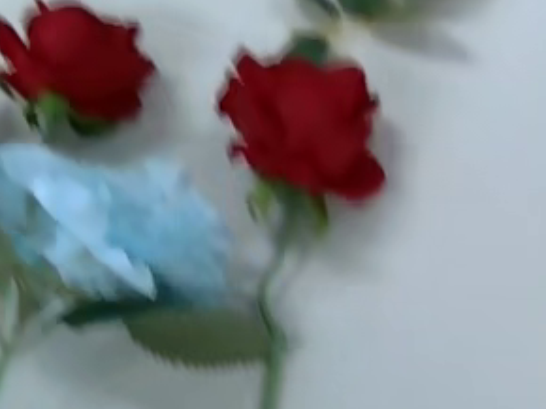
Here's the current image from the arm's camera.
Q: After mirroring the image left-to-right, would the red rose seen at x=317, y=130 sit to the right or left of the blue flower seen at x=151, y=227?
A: left
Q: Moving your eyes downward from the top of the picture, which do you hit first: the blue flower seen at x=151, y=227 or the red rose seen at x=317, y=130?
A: the red rose
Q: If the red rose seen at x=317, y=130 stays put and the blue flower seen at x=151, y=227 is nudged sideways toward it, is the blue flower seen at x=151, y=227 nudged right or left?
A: right
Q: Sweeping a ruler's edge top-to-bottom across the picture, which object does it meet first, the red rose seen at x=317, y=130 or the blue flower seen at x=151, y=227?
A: the red rose
